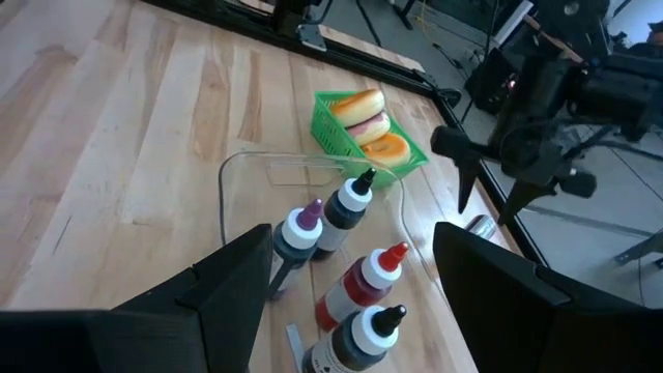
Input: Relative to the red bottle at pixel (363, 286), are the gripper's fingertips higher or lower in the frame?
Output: higher
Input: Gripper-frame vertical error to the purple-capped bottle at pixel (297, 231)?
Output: down 6.0 centimetres
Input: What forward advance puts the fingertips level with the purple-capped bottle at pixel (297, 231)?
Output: roughly 11.6 centimetres
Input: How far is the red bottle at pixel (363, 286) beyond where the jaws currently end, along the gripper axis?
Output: roughly 11.5 centimetres
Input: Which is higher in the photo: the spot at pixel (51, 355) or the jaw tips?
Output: the jaw tips
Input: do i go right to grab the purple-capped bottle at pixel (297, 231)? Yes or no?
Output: no
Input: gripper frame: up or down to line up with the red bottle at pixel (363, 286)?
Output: down
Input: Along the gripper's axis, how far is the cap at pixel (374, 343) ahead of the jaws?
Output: roughly 6.7 centimetres
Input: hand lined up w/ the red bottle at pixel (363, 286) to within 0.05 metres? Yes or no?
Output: no
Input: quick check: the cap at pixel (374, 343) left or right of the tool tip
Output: right
